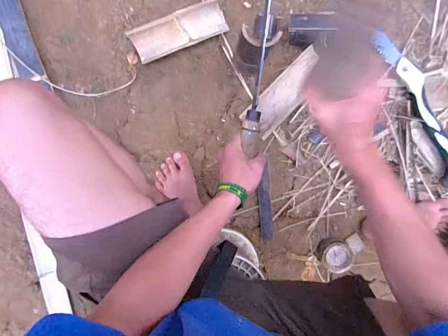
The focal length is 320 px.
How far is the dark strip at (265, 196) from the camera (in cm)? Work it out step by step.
Endpoints: (265, 161), (270, 240)
True size ≈ 19.7 cm
Size in pixels = √((270 - 265)² + (240 - 161)²) = 79 px
Depth = focal length × true size / size in pixels = 320 × 19.7 / 79 = 79.8 cm
